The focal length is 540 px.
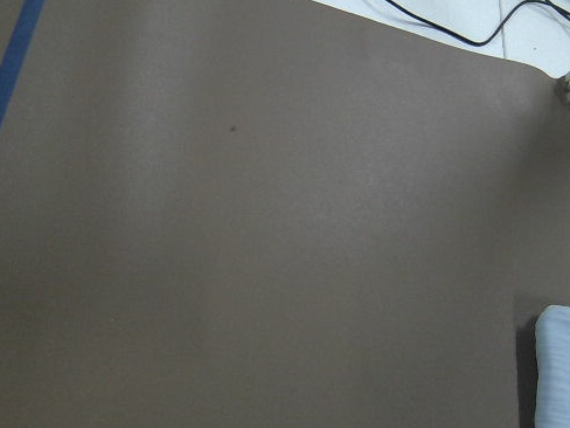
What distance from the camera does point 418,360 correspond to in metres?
0.294

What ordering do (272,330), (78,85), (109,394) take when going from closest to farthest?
(109,394), (272,330), (78,85)

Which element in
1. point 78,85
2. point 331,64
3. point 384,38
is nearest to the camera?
point 78,85

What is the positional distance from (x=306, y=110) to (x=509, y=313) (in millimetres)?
176

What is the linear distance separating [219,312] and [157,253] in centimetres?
4.3

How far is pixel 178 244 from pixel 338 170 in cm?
10.8

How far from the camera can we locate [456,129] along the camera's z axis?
14.55 inches

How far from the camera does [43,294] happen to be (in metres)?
0.253

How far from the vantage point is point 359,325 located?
292 mm

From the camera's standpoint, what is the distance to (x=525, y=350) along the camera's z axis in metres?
0.318

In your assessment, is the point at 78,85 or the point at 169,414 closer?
the point at 169,414

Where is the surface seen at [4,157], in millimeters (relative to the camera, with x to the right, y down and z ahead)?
(-138, -28, 274)

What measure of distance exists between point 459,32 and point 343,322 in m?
0.406

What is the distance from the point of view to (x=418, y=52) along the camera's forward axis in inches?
15.28

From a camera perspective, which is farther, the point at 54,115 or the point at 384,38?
the point at 384,38

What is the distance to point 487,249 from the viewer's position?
0.337 m

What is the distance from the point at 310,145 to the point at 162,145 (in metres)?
0.086

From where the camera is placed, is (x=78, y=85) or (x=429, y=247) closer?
(x=78, y=85)

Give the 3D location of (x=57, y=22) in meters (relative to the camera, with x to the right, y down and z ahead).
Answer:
(-0.126, -0.106, 0.313)

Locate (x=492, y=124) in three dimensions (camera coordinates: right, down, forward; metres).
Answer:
(0.146, -0.063, 0.381)

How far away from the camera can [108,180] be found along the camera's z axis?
0.284m

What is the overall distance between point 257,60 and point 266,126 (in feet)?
0.156

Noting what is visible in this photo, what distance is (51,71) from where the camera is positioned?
30.0 centimetres
